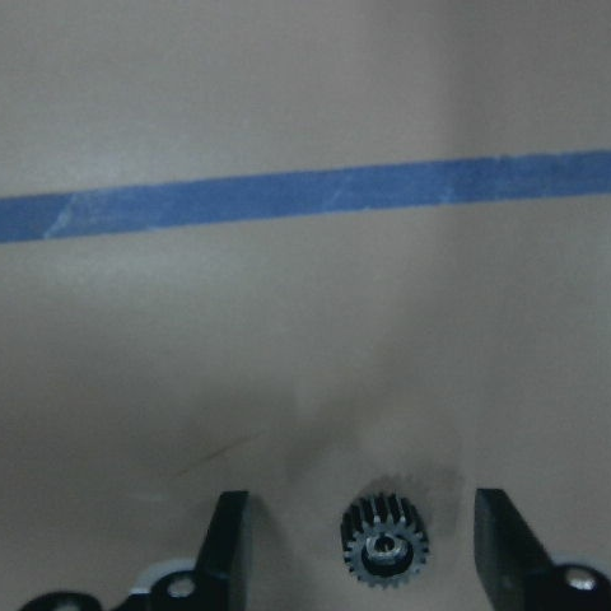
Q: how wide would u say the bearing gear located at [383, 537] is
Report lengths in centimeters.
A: 2.1cm
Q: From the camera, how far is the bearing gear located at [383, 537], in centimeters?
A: 15.3cm
